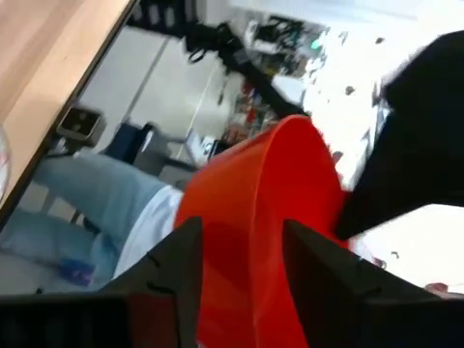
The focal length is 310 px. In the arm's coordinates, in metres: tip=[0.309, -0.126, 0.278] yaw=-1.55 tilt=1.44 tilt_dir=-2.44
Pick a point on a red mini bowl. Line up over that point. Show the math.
Red mini bowl: at (243, 201)
Spot straight below the gripper: (229, 227)
Error right in the image ≈ 0.008 m
Error up in the image ≈ 0.007 m
Image right, in the arm's axes = (cos(yaw), sin(yaw)) = (cos(-1.55), sin(-1.55)) = (0.021, -1.000)
Image up, in the arm's axes = (-sin(yaw), cos(yaw)) = (1.000, 0.021)
Move = error right * image right + error up * image up = 0.008 * (0.021, -1.000) + 0.007 * (1.000, 0.021) = (0.007, -0.008) m
Goal = tip + move = (0.309, -0.126) + (0.007, -0.008) = (0.316, -0.134) m
Distance to move = sqrt(0.007^2 + (-0.008)^2) = 0.011 m
Lined up already (within 0.02 m)? 0.011 < 0.02, so yes
